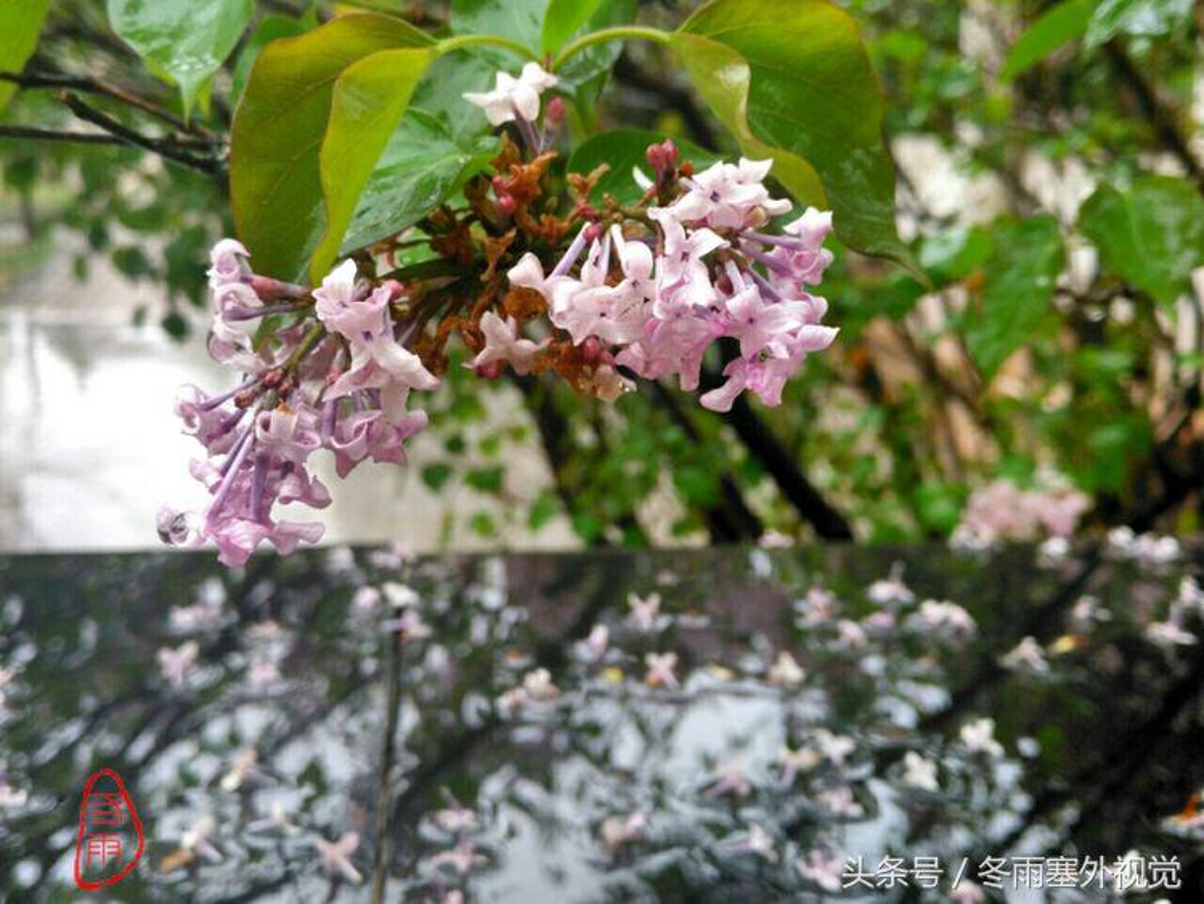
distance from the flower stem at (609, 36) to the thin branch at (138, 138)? 126mm
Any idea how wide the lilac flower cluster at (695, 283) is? 54mm
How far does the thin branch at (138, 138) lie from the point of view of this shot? 381mm
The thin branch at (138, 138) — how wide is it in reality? 3mm
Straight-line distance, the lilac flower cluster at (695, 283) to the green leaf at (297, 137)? 80mm
